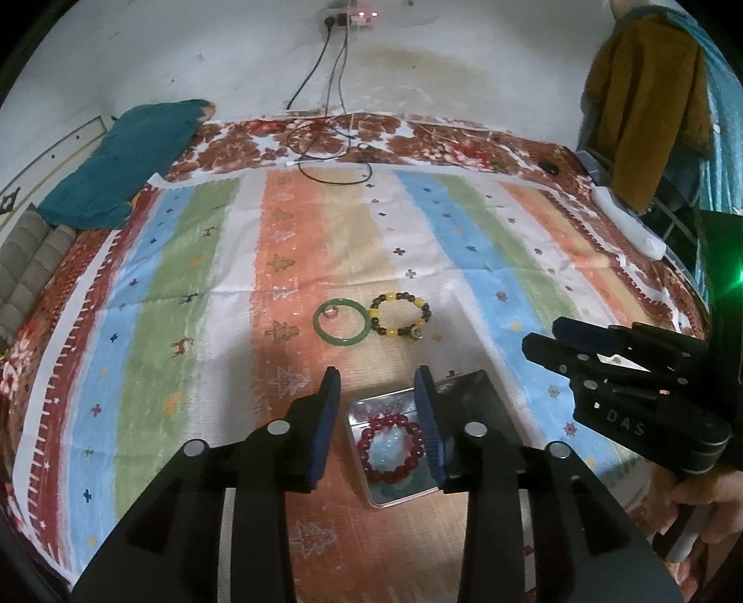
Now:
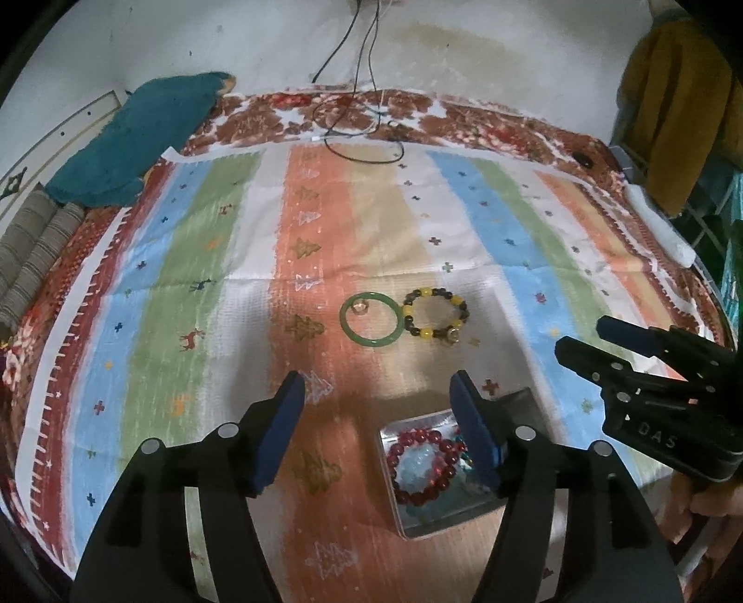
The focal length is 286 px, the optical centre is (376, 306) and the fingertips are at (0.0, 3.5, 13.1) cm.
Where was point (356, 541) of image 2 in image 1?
[335, 520]
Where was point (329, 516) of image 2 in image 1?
[308, 498]
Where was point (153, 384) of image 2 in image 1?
[147, 387]
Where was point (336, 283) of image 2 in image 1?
[310, 292]
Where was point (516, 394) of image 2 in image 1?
[472, 375]
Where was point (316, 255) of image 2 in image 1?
[292, 268]
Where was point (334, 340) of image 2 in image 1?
[308, 340]
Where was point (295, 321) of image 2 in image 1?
[274, 326]
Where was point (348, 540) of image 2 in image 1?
[327, 519]
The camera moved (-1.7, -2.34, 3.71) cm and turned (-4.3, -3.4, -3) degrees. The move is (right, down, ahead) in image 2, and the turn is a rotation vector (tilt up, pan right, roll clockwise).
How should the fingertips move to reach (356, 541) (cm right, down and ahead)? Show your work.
In image 1: (335, 520)
Lens distortion: too large to triangulate
Depth by eye ≈ 17.7 cm
Right of the camera ≈ -1.6 cm
Down from the camera ≈ 19.5 cm
Offset = (right, down, depth) - fingertips = (-1.6, 19.5, 17.7) - (0.0, 3.5, 13.1) = (-1.6, 16.0, 4.6) cm
Is that point where the fingertips would close? no
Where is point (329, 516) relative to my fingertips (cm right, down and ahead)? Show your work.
In image 1: (308, 498)
Lens distortion: too large to triangulate
Depth by eye ≈ 18.7 cm
Right of the camera ≈ -3.9 cm
Down from the camera ≈ 17.4 cm
Offset = (right, down, depth) - fingertips = (-3.9, 17.4, 18.7) - (0.0, 3.5, 13.1) = (-3.9, 13.9, 5.6) cm
Is that point where the fingertips would close? no
